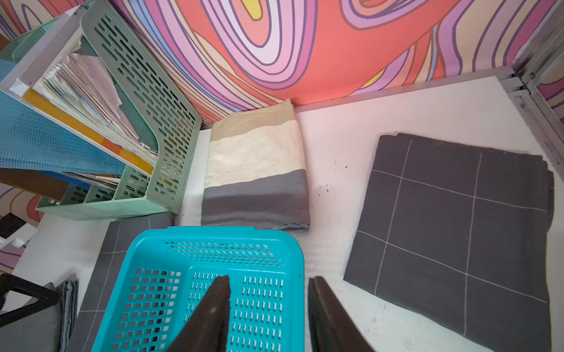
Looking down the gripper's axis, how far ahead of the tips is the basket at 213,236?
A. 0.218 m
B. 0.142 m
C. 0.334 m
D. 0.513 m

B.

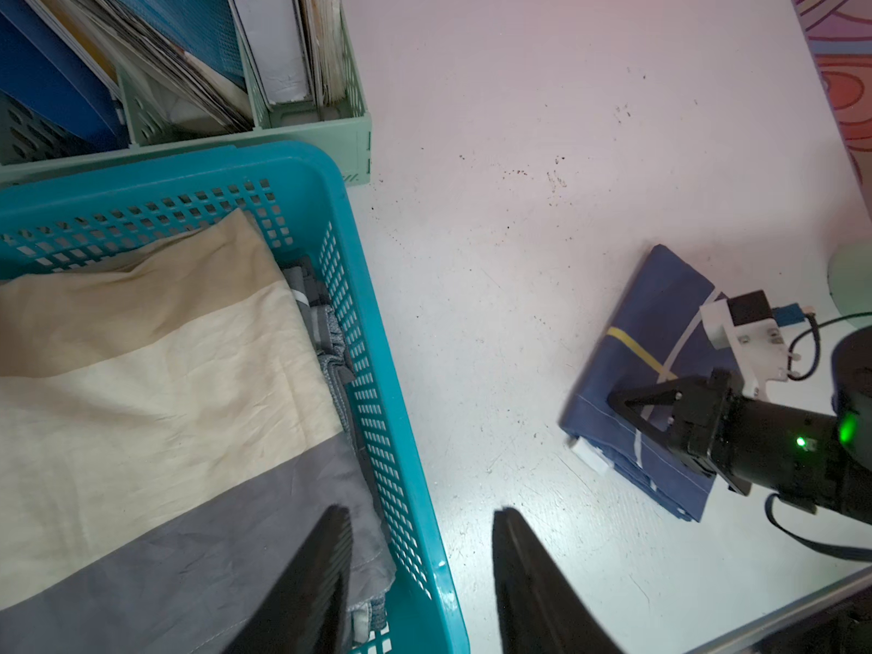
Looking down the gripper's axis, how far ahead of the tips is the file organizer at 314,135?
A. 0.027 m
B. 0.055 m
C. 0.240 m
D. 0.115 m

C.

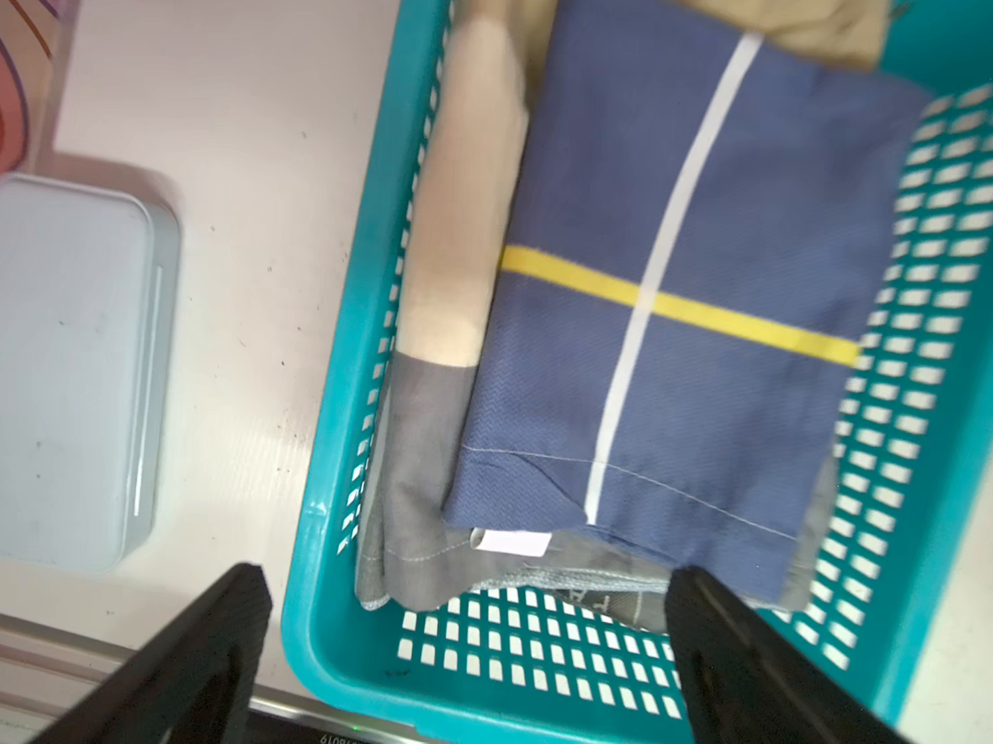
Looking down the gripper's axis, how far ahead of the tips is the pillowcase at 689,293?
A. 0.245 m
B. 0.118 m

B.

